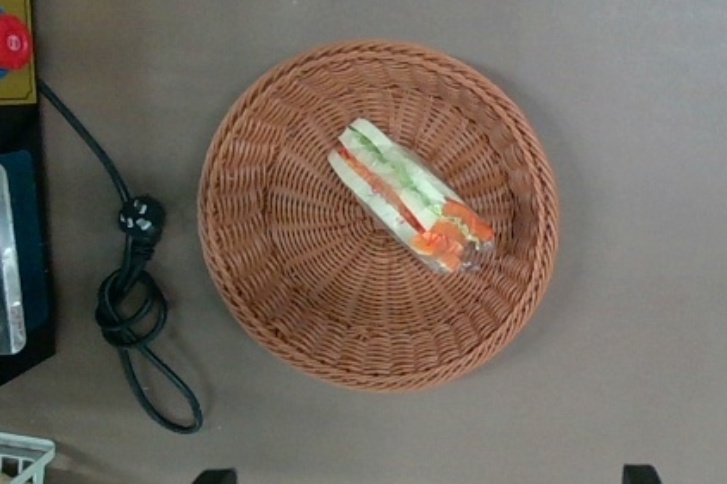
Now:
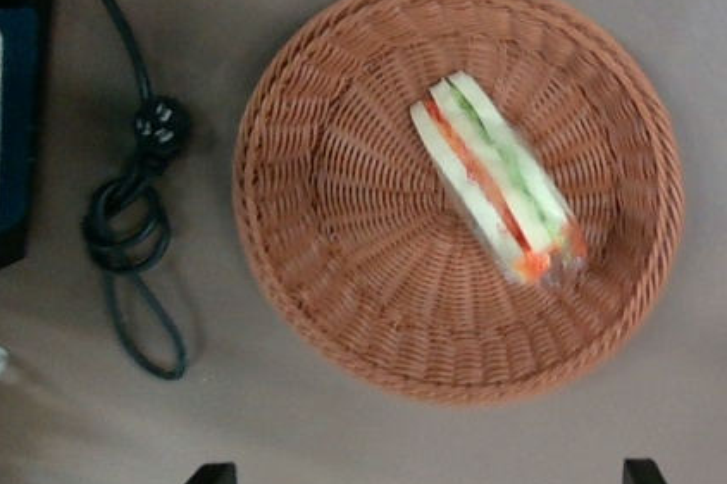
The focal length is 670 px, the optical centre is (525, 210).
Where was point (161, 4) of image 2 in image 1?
[123, 127]
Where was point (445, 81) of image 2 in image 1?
[348, 128]
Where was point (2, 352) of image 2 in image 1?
[50, 443]
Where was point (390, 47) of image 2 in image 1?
[302, 113]
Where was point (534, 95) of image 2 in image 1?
[422, 123]
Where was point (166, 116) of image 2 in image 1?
[143, 209]
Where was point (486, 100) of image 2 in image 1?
[379, 133]
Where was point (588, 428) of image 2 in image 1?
[547, 390]
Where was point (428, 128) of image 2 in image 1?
[340, 165]
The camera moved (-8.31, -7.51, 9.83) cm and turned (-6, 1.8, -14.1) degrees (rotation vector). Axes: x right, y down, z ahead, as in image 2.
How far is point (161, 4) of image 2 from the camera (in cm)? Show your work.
Match in image 1: (123, 127)
Lens distortion: small
Without the rotation = (123, 127) rotated by (6, -1.8, 14.1) degrees = (126, -51)
Shift in y = -51 - 4 = -55 px
Pixels from centre = -51 - 210 = -261 px
Depth = (focal length * move down - pixels from centre * move ahead) / shift = (670 * (-7.51) - (-261) * 9.83) / (-55) = (-5031.7 - (-2565.63)) / (-55) = -2466.07 / (-55) = 44.8 cm
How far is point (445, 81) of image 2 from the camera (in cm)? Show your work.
Match in image 1: (348, 128)
Lens distortion: small
Without the rotation = (348, 128) rotated by (6, -1.8, 14.1) degrees = (356, 10)
Shift in x = 356 - 445 = -89 px
Pixels from centre = 356 - 525 = -169 px
Depth = (focal length * move right - pixels from centre * move ahead) / shift = (670 * (-8.31) - (-169) * 9.83) / (-89) = (-5567.7 - (-1661.27)) / (-89) = -3906.43 / (-89) = 43.9 cm
